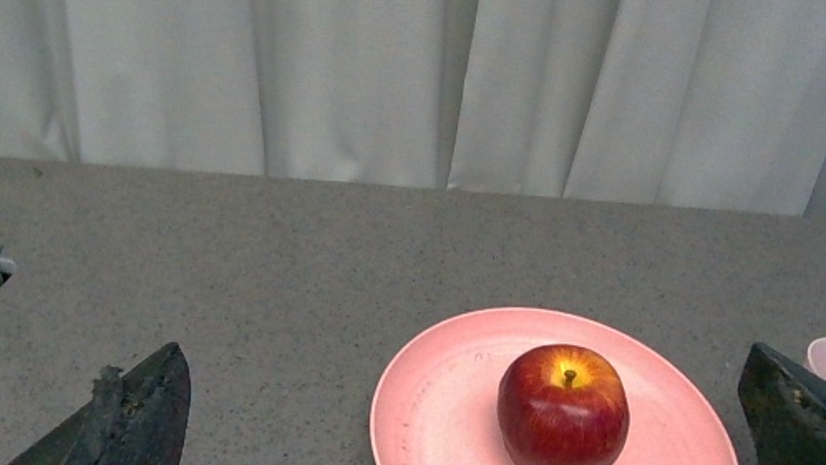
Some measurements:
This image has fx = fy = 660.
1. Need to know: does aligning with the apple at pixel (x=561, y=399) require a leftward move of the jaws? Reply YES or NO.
NO
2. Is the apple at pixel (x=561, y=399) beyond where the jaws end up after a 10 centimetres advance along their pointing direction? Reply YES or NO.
YES
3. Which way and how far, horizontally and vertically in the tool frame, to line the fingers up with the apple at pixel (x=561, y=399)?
8.2 centimetres to the right, 19.5 centimetres down
